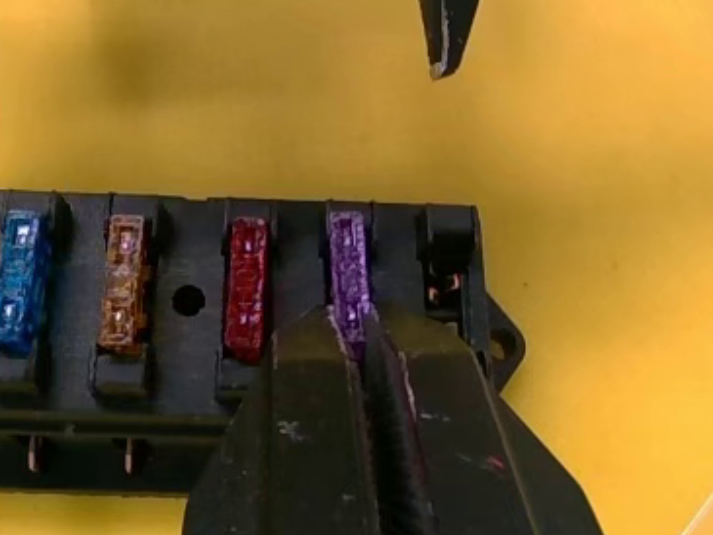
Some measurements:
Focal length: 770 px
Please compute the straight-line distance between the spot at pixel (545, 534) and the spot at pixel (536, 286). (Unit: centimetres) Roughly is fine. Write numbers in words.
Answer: nine centimetres
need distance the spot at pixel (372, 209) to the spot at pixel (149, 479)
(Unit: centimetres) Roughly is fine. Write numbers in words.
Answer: six centimetres
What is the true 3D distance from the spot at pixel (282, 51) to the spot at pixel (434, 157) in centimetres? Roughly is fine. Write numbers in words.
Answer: four centimetres
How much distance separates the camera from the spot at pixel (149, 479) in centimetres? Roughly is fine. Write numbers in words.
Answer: twelve centimetres
